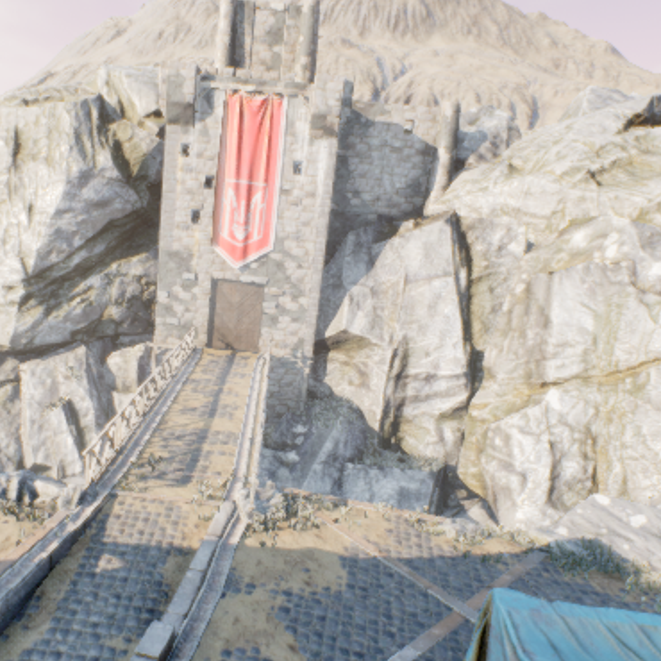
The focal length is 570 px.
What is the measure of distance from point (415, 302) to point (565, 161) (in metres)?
9.93

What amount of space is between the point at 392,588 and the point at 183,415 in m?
10.9

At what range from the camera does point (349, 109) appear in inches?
1195

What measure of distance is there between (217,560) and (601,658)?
307 inches

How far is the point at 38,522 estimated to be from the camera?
12.2 m

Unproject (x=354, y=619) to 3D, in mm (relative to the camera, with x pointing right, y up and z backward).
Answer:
(418, -5623, -11051)

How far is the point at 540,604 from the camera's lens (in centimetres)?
718

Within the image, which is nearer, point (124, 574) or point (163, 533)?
point (124, 574)

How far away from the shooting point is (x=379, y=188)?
3414cm

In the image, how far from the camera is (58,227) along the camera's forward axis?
97.3 feet

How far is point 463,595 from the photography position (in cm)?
1247

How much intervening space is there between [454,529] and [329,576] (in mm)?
4122

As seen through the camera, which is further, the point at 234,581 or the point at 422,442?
the point at 422,442

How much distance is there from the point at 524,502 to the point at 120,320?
75.0 ft

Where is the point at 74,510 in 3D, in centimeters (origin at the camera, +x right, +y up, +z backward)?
(-622, -436, -1291)

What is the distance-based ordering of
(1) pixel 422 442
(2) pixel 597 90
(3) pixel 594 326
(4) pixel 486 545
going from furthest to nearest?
(2) pixel 597 90 > (1) pixel 422 442 > (3) pixel 594 326 > (4) pixel 486 545

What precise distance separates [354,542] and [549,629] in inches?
294

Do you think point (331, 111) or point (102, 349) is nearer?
point (331, 111)

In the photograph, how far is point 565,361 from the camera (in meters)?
26.0

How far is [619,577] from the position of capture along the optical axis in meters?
14.3

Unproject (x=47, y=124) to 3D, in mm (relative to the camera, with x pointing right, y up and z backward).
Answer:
(-15994, 11612, -30716)

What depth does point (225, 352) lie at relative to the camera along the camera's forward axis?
1233 inches

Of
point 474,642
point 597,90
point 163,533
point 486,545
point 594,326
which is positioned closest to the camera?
point 474,642
